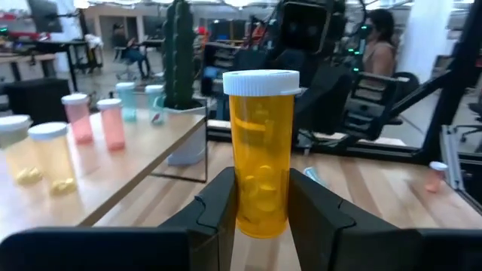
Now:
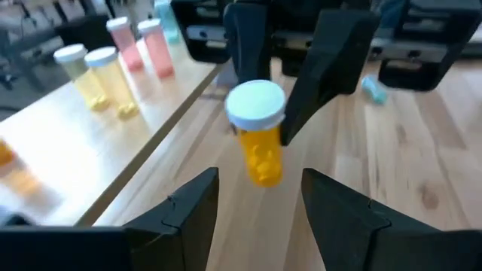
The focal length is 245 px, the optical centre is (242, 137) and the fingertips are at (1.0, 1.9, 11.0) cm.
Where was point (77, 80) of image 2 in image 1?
[9, 148]
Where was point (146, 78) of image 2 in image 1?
[93, 152]
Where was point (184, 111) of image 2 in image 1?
[132, 187]
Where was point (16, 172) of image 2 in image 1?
out of view
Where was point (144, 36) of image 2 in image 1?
[101, 111]
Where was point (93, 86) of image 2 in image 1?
[28, 157]
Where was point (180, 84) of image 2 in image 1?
[131, 160]
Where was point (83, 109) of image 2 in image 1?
[7, 181]
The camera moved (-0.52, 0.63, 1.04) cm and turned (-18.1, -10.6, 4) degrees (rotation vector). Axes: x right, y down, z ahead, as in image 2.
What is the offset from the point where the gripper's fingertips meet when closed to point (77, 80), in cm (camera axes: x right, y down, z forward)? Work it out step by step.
Match in image 1: (9, 148)
Lens distortion: small
With the camera's turn undone = (9, 148) rotated by (18.1, 10.6, -4) degrees = (78, 86)
Parallax in y = 86 - 80 = 6 px, too small to triangulate
Depth ≈ 24.2 cm
Right of the camera ≈ -16.6 cm
Down from the camera ≈ -5.7 cm
From the fingertips = (right, down, depth) - fingertips = (-16.6, -5.7, 24.2) - (1.0, 1.9, 11.0) = (-17.6, -7.6, 13.2) cm
Would closing now pinch that exact spot? no
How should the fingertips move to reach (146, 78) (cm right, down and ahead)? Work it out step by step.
Match in image 1: (93, 152)
Lens distortion: small
With the camera's turn undone = (93, 152) rotated by (18.1, 10.6, -4) degrees = (146, 84)
Parallax in y = 84 - 78 = 6 px, too small to triangulate
Depth ≈ 30.6 cm
Right of the camera = (x - centre x) · depth / focal length = (146 - 242) · 30.6 / 245 = -12.0 cm
Down from the camera = (y - centre y) · depth / focal length = (78 - 137) · 30.6 / 245 = -7.4 cm
From the fingertips = (right, down, depth) - fingertips = (-12.0, -7.4, 30.6) - (1.0, 1.9, 11.0) = (-13.0, -9.3, 19.6) cm
Would closing now pinch that exact spot? no
